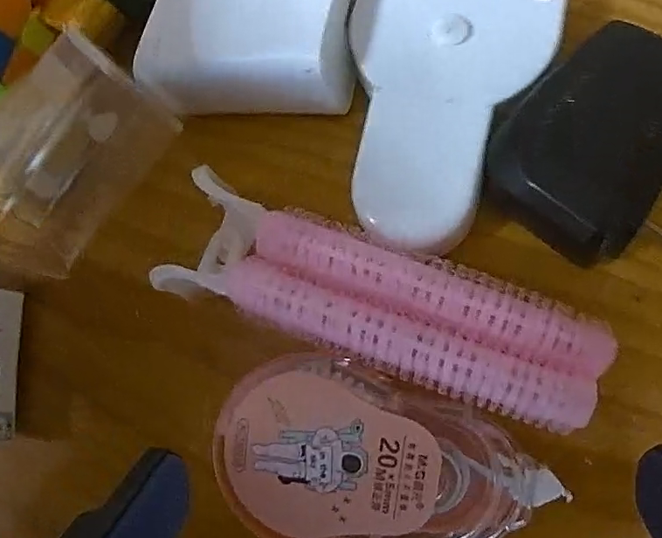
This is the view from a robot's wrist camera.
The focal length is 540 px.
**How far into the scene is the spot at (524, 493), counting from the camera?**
~10.8 cm

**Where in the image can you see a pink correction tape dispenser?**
(355, 487)

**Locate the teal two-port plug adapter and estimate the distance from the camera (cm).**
Not in view

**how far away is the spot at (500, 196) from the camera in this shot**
~10.7 cm

